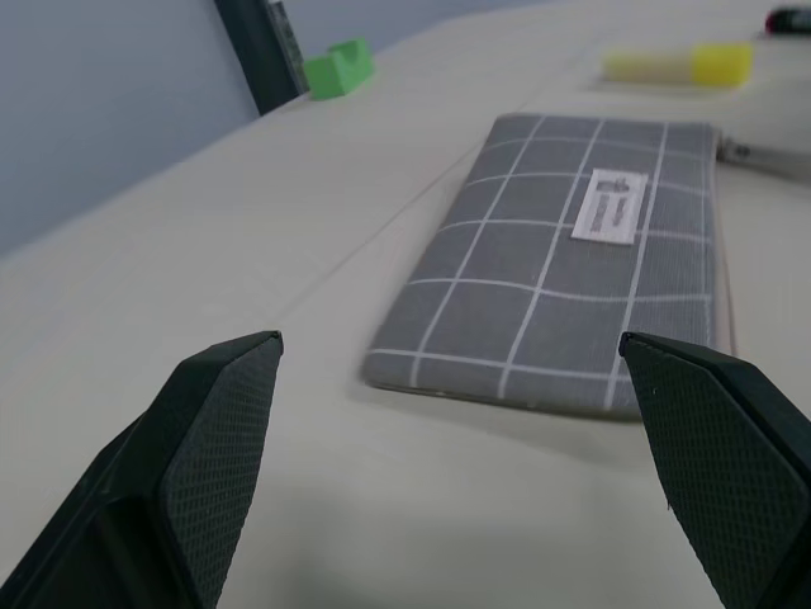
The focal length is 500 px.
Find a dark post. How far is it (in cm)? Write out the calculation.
Pixel: (260, 52)
Opposite edges: (238, 58), (293, 35)
Size in pixels = sqrt((293 - 238)**2 + (58 - 35)**2) = 60 px
Actual size ~ 10.9 cm
Distance = focal length * actual size / size in pixels = 500 * 10.9 / 60 = 90.8 cm
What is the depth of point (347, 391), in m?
0.20
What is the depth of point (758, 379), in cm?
7.1
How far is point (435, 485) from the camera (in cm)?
15.6
